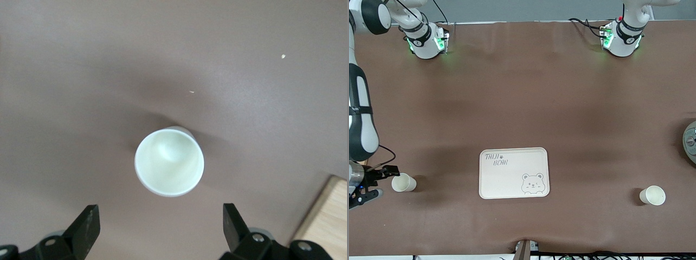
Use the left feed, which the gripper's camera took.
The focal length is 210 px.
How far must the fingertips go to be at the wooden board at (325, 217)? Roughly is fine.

10 inches, roughly.

